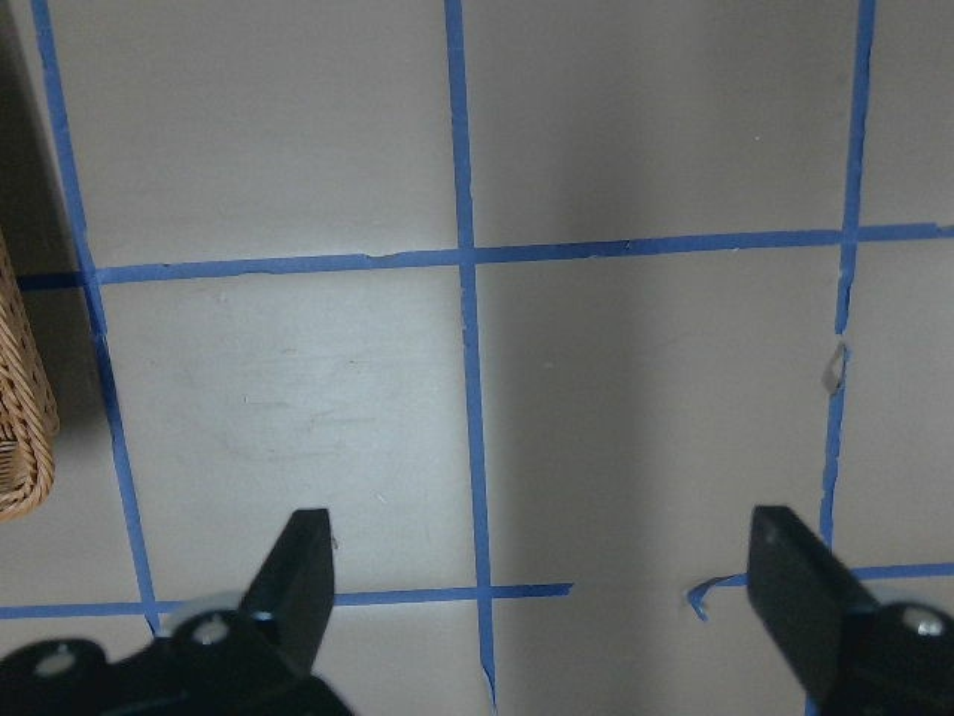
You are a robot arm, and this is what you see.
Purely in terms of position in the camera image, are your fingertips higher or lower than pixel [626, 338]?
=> lower
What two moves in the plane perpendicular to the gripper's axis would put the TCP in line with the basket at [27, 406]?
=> 28.0 cm left, then 3.9 cm down
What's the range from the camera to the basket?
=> 39.6 cm
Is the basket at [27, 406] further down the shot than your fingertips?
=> no
